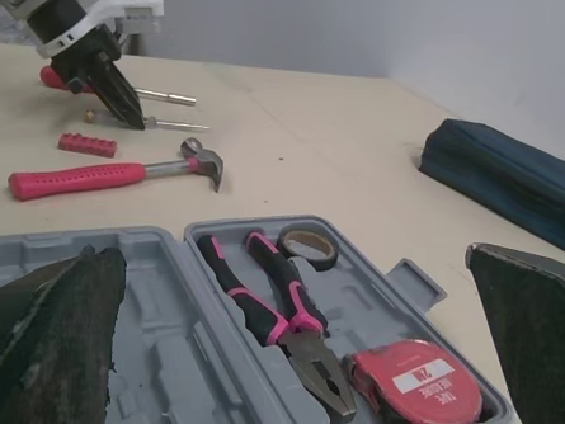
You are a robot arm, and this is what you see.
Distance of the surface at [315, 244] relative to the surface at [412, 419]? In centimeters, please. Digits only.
15.5
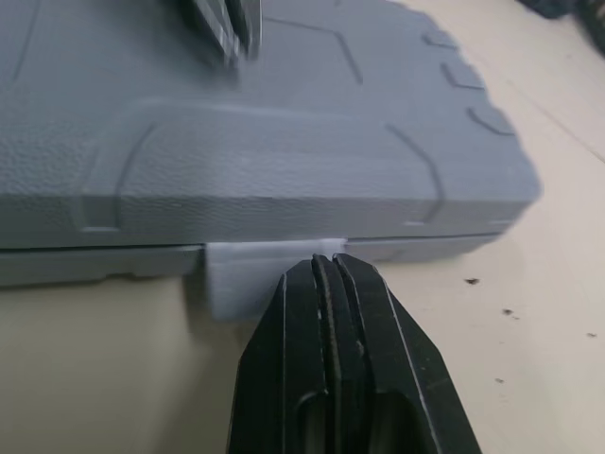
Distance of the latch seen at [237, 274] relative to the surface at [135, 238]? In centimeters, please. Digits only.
2.5
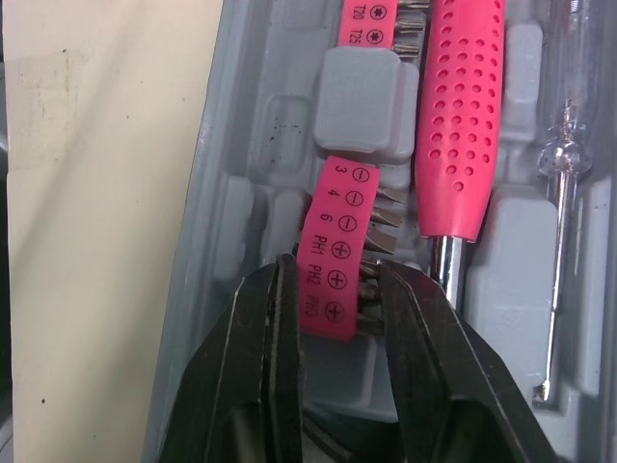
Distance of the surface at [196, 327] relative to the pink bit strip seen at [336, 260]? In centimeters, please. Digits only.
4.1
